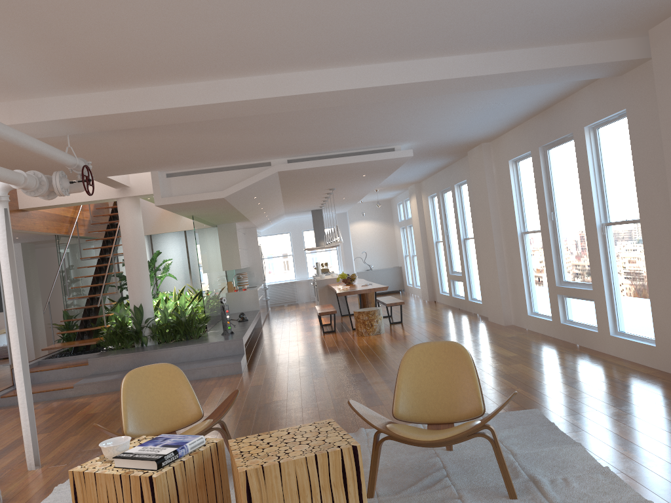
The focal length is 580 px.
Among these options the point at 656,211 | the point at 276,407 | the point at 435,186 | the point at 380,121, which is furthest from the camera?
the point at 435,186

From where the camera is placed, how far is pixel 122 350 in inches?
327

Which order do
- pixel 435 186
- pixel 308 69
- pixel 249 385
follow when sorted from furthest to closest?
pixel 435 186 > pixel 249 385 > pixel 308 69

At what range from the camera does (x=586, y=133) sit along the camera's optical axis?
5.88 m

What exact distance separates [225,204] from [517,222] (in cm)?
409

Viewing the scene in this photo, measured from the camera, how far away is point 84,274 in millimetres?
11000

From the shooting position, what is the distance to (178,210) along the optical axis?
8383 mm

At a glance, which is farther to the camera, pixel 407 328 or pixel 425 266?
pixel 425 266

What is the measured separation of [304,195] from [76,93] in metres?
6.83

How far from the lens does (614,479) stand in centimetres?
310

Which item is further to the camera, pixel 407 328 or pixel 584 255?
pixel 407 328

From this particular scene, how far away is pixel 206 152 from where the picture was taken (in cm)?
667

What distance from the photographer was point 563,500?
2940 mm

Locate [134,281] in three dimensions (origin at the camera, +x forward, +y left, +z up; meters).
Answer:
(8.53, 2.95, -0.44)

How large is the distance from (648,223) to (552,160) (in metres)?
1.99

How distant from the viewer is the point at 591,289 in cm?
622

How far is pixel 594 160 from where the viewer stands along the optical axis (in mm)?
5873

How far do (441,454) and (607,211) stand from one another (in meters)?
3.40

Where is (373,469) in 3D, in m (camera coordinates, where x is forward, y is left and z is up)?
(3.24, -0.21, -1.22)

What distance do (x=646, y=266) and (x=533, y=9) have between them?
2.62m

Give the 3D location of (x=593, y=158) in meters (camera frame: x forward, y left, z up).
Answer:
(5.88, -2.61, 0.94)

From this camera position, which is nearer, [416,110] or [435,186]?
[416,110]

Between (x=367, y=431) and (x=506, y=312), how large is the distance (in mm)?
4756
